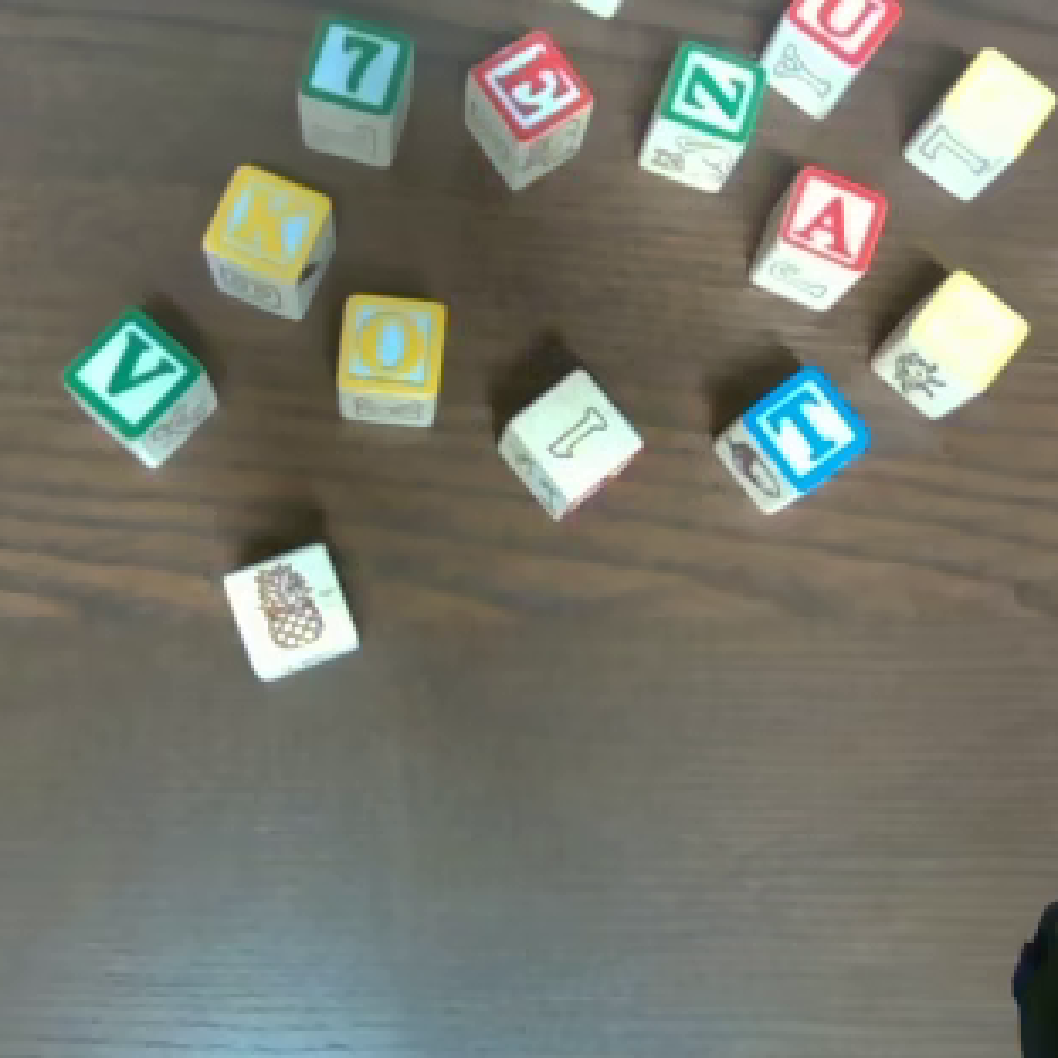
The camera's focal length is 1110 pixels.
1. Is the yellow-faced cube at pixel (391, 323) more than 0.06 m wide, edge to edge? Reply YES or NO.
NO
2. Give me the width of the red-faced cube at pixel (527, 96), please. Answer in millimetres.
around 37 mm
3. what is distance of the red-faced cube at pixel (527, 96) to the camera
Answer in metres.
around 0.342 m
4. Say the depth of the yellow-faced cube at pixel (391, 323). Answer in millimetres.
around 326 mm
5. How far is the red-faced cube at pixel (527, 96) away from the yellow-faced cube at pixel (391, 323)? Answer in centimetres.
around 8.7 cm
